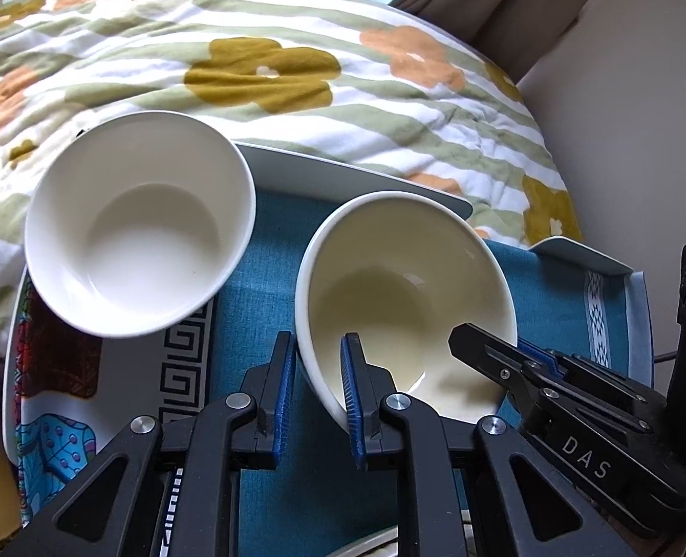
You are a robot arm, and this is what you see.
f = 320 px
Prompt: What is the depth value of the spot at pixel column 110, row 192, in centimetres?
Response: I'd say 13.2 centimetres.

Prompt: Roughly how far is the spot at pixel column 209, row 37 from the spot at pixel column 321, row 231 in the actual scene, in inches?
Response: Estimated: 23.4 inches.

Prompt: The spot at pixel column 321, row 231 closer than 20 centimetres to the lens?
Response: Yes.

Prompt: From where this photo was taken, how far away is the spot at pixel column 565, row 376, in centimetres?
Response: Estimated at 13.4 centimetres.

